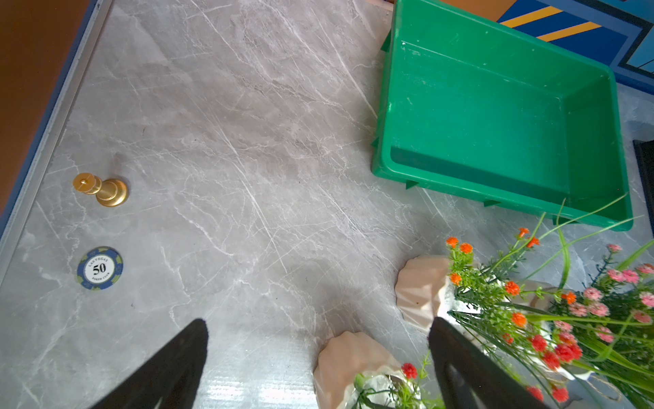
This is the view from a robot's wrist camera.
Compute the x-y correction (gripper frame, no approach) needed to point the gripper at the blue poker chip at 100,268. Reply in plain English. The in-plane displacement from the gripper axis to the blue poker chip at 100,268 amounts to 229 millimetres to the left and 78 millimetres down.
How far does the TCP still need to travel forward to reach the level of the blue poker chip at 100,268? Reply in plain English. The remaining forward travel before the fingers are even with the blue poker chip at 100,268 is 121 millimetres.
